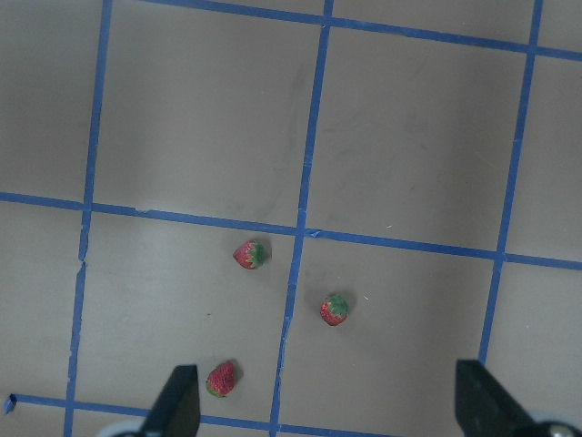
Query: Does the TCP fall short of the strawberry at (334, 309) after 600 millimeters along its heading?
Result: No.
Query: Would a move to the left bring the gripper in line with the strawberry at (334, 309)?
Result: No.
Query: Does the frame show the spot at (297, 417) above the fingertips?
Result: No.
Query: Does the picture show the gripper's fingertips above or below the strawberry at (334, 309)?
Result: Below.
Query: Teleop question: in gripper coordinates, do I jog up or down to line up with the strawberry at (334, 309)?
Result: Down.
